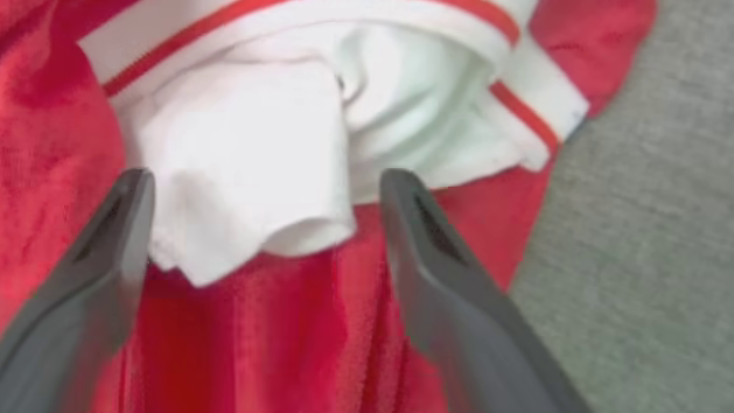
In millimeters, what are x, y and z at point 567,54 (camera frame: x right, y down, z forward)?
(42, -32, 126)

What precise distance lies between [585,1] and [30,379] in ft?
0.400

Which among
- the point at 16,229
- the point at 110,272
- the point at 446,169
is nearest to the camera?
the point at 110,272

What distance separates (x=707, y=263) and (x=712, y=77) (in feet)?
0.132

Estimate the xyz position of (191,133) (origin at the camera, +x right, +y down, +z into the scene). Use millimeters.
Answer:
(-33, -14, 103)

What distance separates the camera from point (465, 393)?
78 mm

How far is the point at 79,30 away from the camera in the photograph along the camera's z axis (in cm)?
9.7

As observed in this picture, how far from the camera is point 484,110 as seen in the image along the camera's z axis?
0.121 meters

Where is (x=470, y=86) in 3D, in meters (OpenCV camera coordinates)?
(0.018, -0.022, 0.107)

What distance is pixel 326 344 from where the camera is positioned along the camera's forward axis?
12.0 cm

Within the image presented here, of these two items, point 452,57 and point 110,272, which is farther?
point 452,57

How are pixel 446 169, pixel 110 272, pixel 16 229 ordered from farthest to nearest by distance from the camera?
pixel 446 169
pixel 16 229
pixel 110 272

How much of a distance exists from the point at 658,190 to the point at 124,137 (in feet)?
0.374

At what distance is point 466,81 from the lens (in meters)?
0.106

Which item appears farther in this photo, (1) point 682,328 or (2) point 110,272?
(1) point 682,328

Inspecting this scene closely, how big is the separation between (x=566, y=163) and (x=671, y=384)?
49mm

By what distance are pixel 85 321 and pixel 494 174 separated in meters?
0.089

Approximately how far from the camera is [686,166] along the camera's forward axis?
13.4cm

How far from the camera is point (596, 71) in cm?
13.0

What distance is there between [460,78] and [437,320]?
0.145ft

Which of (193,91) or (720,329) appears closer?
(193,91)

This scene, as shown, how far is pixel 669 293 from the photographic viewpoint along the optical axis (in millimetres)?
132

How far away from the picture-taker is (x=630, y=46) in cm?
13.1
